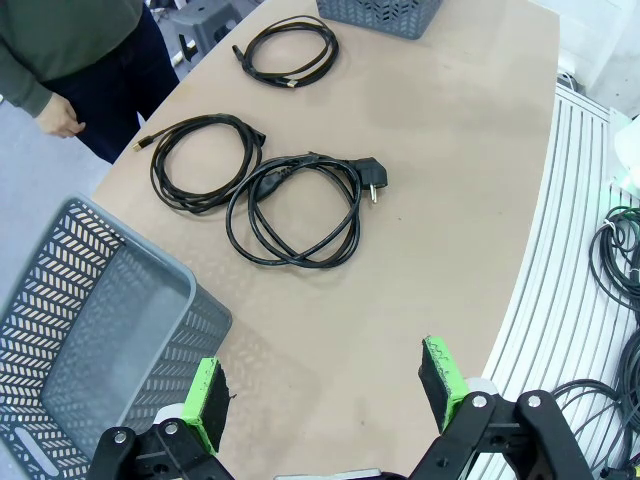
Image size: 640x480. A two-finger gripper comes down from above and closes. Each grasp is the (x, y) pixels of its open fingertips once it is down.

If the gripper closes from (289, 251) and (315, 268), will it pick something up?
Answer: No

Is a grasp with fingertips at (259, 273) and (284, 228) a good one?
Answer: Yes

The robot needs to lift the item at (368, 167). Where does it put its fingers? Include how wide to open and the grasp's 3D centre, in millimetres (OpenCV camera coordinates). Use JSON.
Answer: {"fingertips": [[245, 230], [278, 220]], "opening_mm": 43, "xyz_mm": [-70, -23, 436]}

